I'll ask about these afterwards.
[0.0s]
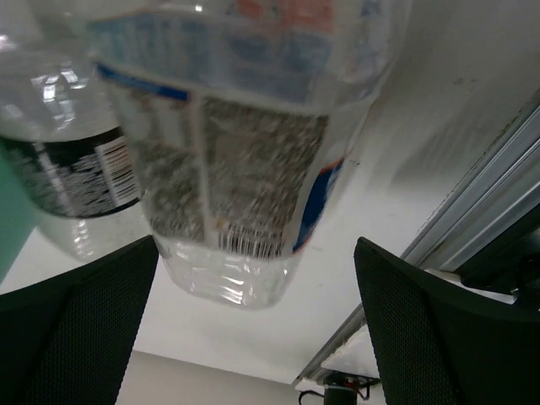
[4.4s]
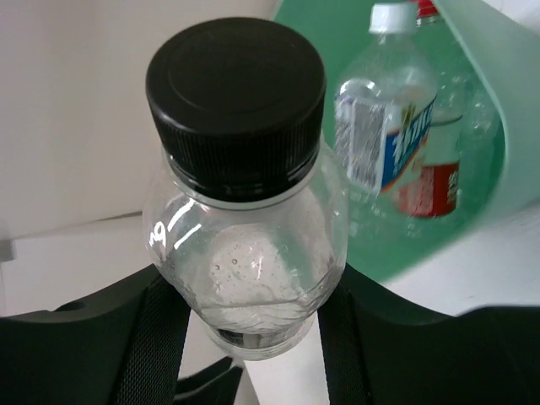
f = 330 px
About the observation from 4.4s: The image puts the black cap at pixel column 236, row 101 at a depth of 2.4 inches.
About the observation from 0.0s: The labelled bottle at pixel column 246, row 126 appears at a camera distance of 2.8 inches.
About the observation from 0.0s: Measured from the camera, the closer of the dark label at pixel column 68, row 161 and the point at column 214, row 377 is the dark label at pixel column 68, row 161.
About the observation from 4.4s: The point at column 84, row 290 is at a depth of 36.5 inches.
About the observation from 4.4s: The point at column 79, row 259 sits 37.7 inches from the camera.
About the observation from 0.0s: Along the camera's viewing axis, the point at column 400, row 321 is 3.9 inches out.
